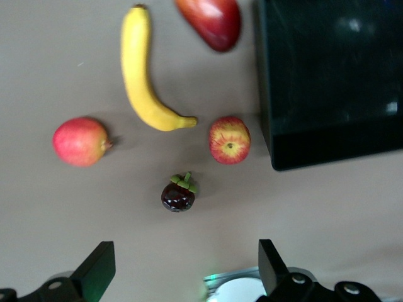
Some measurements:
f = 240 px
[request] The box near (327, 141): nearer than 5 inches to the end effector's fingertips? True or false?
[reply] false
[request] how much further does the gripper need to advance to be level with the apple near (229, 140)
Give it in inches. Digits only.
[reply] 8.3
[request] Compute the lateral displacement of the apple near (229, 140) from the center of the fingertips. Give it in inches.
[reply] right by 2.0
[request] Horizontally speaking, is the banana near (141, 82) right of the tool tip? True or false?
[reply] false
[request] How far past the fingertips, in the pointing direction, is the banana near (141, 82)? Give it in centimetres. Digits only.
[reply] 20.4
